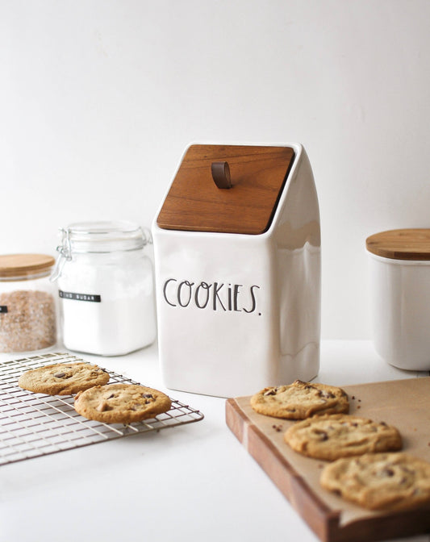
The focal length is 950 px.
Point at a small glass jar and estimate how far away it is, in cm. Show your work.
Pixel: (105, 288)
Edges: (98, 222), (111, 354)
Apparent size = √((111 − 98)² + (354 − 222)²) = 133 px
Actual size ≈ 14.9 cm
Depth = focal length × actual size ÷ apparent size = 950 × 14.9 ÷ 133 = 106.4 cm
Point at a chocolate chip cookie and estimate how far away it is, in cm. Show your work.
Pixel: (341, 436)
Edges: (284, 436), (401, 437)
Apparent size = √((401 − 284)² + (437 − 436)²) = 117 px
Actual size ≈ 9.7 cm
Depth = focal length × actual size ÷ apparent size = 950 × 9.7 ÷ 117 = 78.8 cm
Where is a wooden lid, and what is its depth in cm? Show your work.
Pixel: (232, 202)
Edges: (158, 214), (292, 163)
Apparent size = √((292 − 158)² + (214 − 163)²) = 143 px
Actual size ≈ 13.9 cm
Depth = focal length × actual size ÷ apparent size = 950 × 13.9 ÷ 143 = 92.3 cm
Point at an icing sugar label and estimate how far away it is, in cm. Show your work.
Pixel: (80, 296)
Edges: (58, 293), (101, 299)
Apparent size = √((101 − 58)² + (299 − 293)²) = 43 px
Actual size ≈ 4.8 cm
Depth = focal length × actual size ÷ apparent size = 950 × 4.8 ÷ 43 = 106.0 cm
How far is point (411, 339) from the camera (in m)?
0.97
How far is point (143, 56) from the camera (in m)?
1.10
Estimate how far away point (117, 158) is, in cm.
113.2
